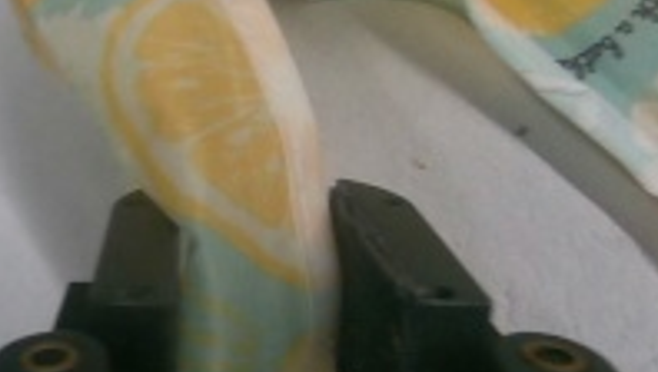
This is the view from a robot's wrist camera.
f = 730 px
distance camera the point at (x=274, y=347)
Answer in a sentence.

The camera sees the point at (x=274, y=347) at a depth of 8.7 centimetres.

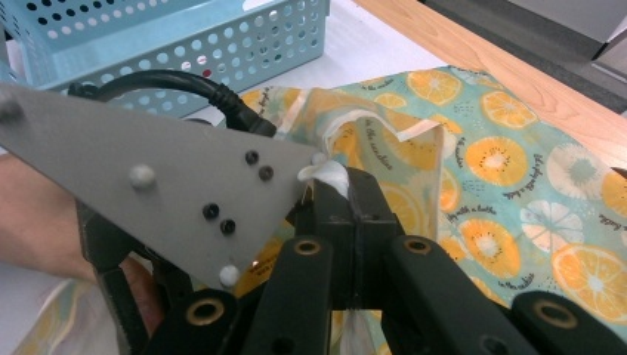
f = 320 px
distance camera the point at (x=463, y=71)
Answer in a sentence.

The camera sees the point at (x=463, y=71) at a depth of 32.4 centimetres.

